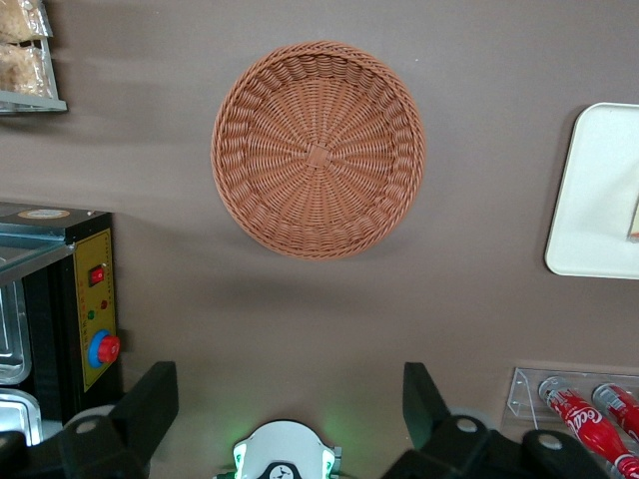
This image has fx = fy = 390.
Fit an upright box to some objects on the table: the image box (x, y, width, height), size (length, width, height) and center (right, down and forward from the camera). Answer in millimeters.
- round wicker basket: [211, 41, 214, 218]; [283, 283, 59]; [-2, -118, 558] mm

